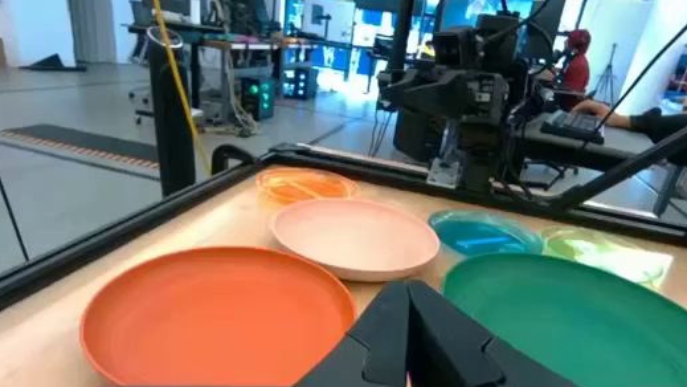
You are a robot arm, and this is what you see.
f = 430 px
<question>In this photo, is the gripper on the right or the left side of the large teal plate seen at <589, 322>?
A. left B. right</question>
<answer>A</answer>
<question>For the red-orange plate seen at <219, 316> to end up at the large teal plate seen at <589, 322>, does it shift right or left?
A. right B. left</question>
<answer>A</answer>
<question>Moving forward 4 in, would the gripper's fingertips go farther than the red-orange plate seen at <219, 316>?
A. Yes B. No</question>
<answer>B</answer>
